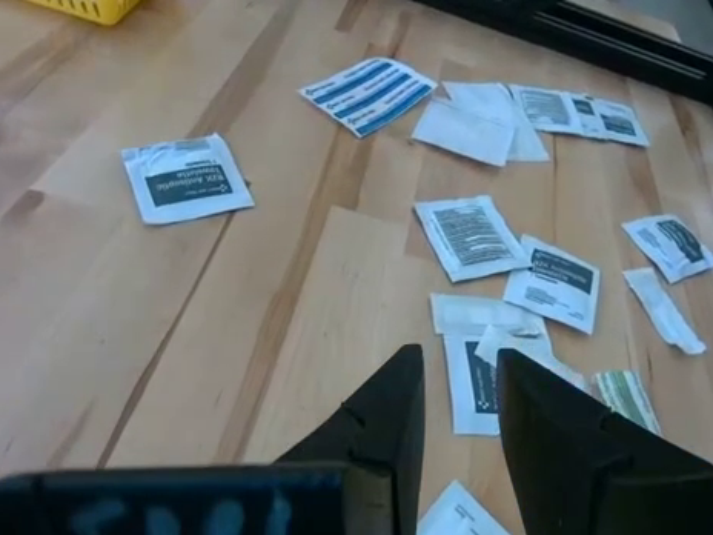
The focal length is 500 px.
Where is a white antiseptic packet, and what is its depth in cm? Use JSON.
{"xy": [185, 174], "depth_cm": 25.0}
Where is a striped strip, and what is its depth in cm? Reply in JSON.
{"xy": [381, 68], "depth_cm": 36.1}
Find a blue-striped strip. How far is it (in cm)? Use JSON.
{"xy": [392, 114], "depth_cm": 33.1}
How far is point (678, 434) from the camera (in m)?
0.239
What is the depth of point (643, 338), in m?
0.271
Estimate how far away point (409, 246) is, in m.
0.265
